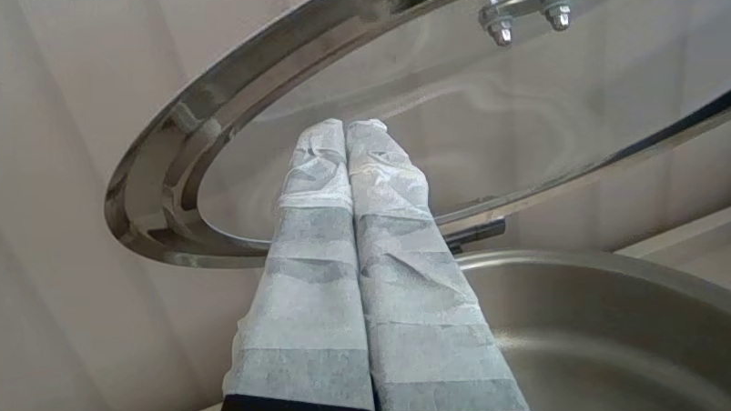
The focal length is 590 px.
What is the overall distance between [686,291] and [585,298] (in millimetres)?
62

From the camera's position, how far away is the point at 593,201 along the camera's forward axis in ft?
1.799

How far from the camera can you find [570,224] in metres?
0.552

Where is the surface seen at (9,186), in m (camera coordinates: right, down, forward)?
(-0.235, -0.012, 0.365)

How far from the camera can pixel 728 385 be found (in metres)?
0.387

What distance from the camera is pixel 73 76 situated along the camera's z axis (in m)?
0.344

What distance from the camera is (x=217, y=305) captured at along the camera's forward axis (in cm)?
46.9

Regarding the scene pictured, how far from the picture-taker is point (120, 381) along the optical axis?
47.2 cm

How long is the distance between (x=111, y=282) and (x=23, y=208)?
0.086 m

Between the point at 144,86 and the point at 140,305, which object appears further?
the point at 140,305

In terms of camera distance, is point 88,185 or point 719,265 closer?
point 88,185

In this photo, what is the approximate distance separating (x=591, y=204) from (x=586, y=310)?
0.139 metres

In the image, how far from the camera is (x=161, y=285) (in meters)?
0.442

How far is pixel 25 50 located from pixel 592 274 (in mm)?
395

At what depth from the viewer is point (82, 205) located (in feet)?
1.276

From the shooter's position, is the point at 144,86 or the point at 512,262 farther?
the point at 512,262

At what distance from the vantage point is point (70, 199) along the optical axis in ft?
1.259

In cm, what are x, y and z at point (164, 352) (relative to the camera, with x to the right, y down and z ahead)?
(-16.5, 12.0, 47.3)

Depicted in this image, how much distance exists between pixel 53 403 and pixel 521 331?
1.221ft

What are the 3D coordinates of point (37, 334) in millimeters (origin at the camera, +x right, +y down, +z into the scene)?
(-248, 98, 426)

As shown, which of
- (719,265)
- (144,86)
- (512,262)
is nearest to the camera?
(144,86)

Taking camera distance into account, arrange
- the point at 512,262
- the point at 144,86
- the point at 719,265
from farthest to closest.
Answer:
the point at 719,265
the point at 512,262
the point at 144,86

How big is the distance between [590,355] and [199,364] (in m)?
0.301
